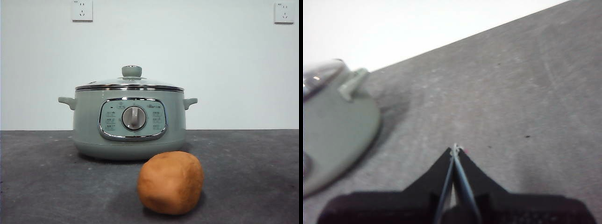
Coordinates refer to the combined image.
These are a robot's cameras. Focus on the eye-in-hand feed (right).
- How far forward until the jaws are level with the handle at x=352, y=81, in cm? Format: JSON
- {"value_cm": 21.2}
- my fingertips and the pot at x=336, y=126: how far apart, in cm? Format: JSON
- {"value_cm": 25.6}
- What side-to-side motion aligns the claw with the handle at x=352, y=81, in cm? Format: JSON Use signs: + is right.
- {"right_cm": -16.2}
